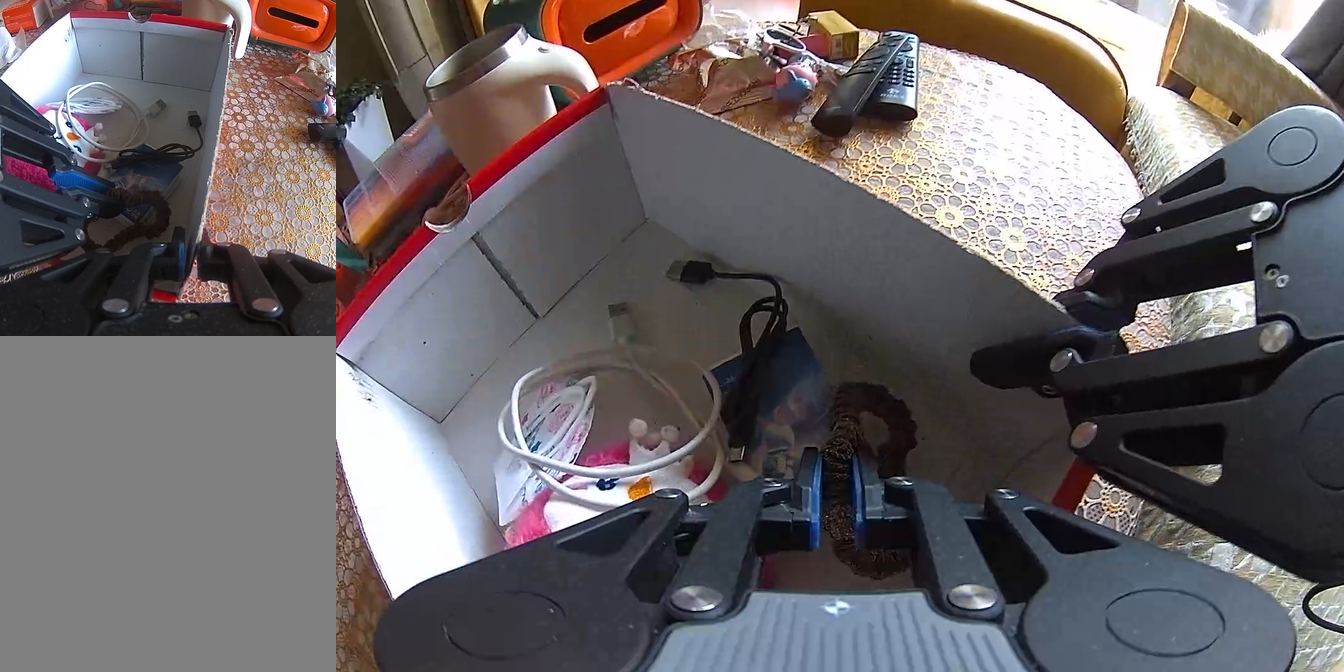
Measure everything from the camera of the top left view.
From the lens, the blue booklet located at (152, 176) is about 0.23 m away.
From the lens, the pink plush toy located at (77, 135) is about 0.22 m away.
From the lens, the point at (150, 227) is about 0.21 m away.
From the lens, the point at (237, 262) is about 0.08 m away.
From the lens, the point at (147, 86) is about 0.34 m away.
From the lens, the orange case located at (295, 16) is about 0.35 m away.
